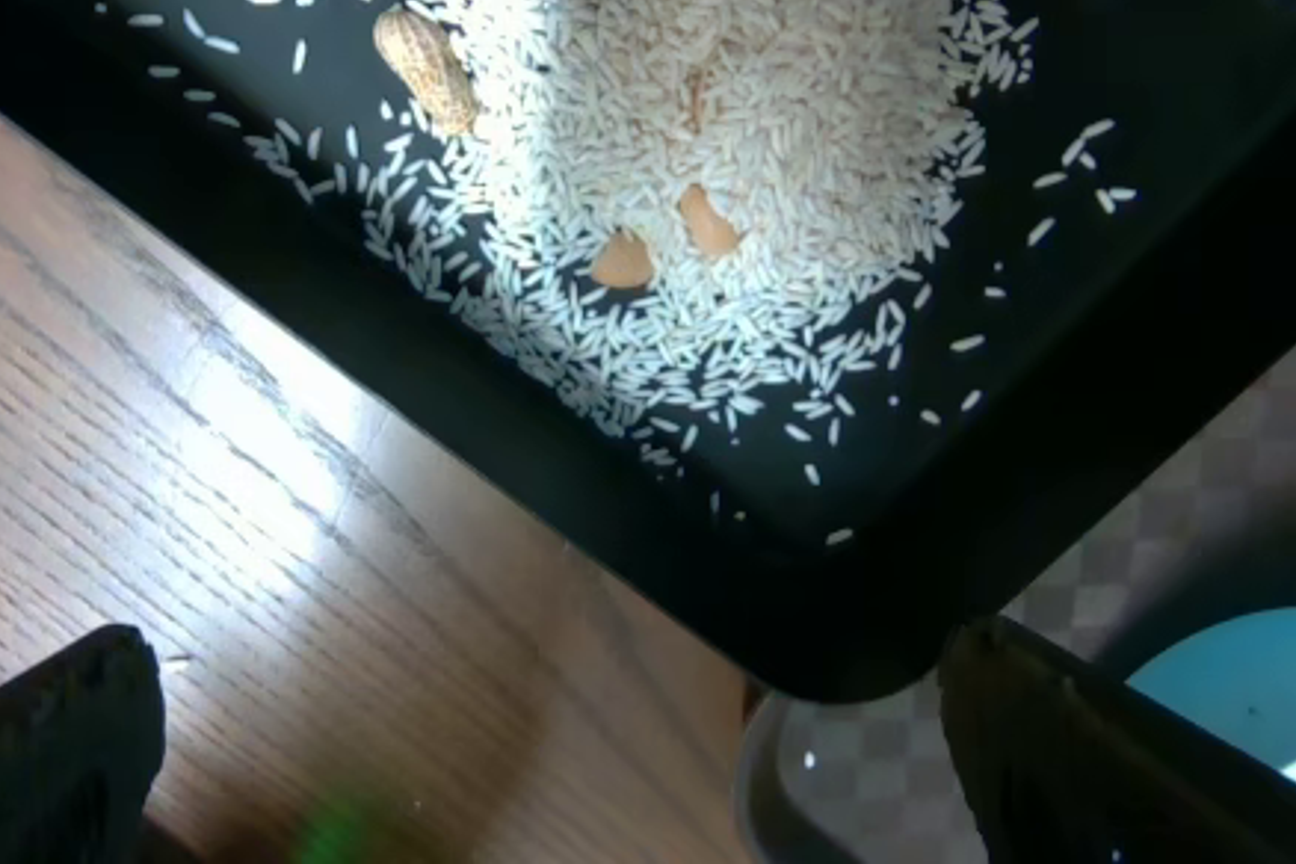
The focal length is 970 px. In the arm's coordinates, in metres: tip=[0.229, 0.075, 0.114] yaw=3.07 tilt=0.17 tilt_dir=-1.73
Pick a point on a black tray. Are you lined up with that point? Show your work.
Black tray: at (1291, 143)
Spot straight below the gripper: (534, 329)
Error right in the picture ≈ 0.156 m
Error up in the picture ≈ 0.043 m
Picture right, in the arm's axes = (cos(yaw), sin(yaw)) = (cos(3.07), sin(3.07)) = (-0.997, 0.072)
Picture up, in the arm's axes = (-sin(yaw), cos(yaw)) = (-0.072, -0.997)
Move = error right × picture right + error up × picture up = 0.156 × (-0.997, 0.072) + 0.043 × (-0.072, -0.997) = (-0.159, -0.032) m
New position = tip + move = (0.229, 0.075) + (-0.159, -0.032) = (0.070, 0.043) m
Length of the move = √((-0.159)² + (-0.032)²) = 0.162 m
Lined up (within 0.02 m)? 0.162 ≥ 0.02, so no
